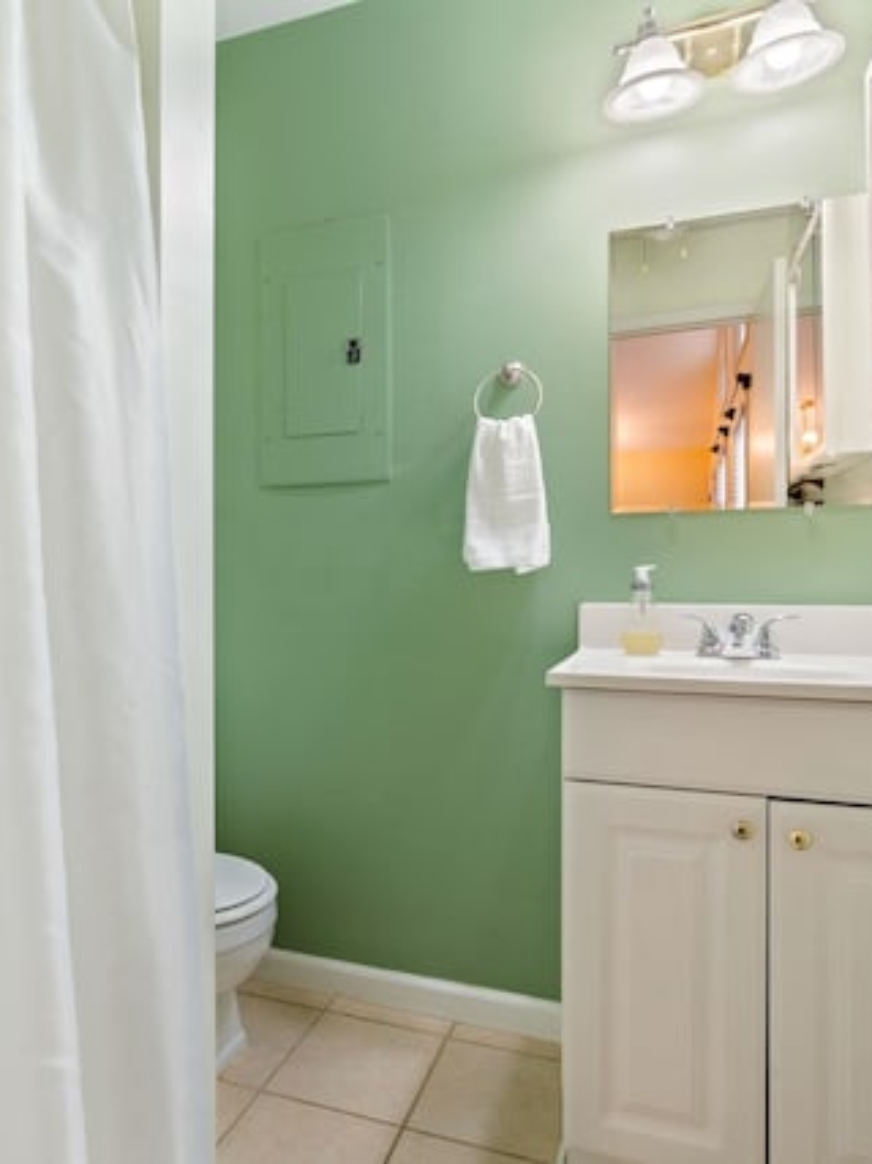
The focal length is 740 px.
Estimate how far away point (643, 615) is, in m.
1.561
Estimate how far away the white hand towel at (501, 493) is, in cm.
163.8
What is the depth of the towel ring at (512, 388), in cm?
171.7
